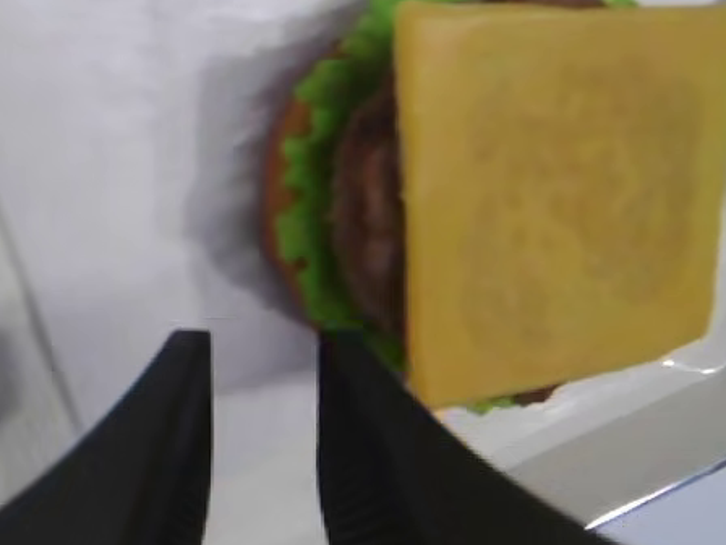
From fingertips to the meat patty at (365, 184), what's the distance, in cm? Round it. 5 cm
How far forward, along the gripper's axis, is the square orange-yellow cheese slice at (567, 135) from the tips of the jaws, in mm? 56 mm
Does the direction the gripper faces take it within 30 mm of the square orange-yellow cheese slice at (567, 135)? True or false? False
